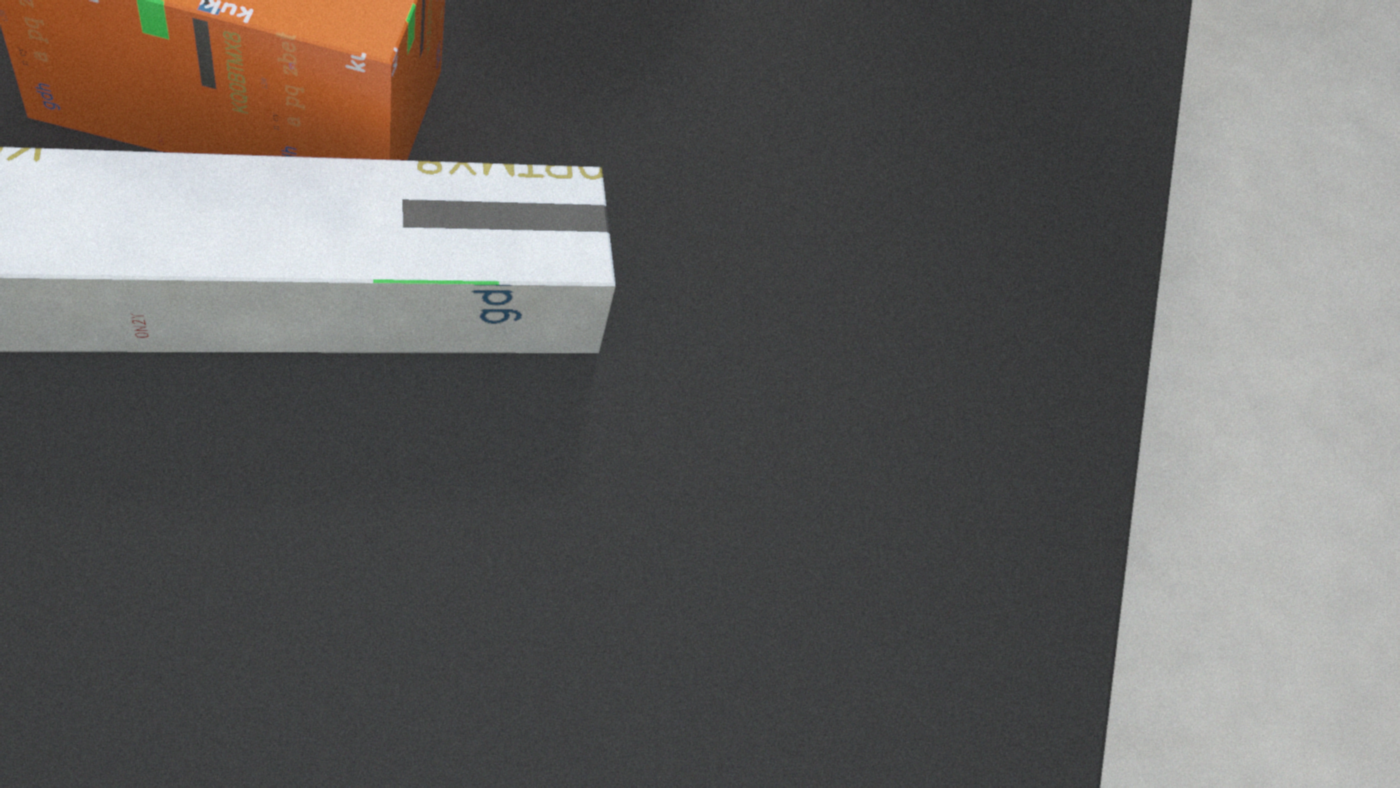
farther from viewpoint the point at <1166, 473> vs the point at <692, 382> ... the point at <1166, 473>
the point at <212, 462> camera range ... 41 cm
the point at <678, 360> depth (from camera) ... 46 cm
